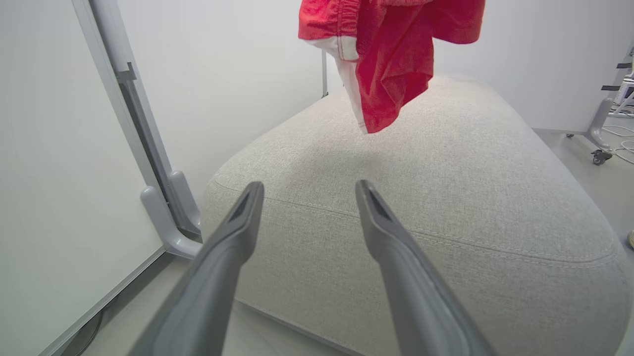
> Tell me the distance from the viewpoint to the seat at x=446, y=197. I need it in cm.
26.8 centimetres
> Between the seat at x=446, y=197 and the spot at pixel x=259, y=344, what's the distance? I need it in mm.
455 millimetres
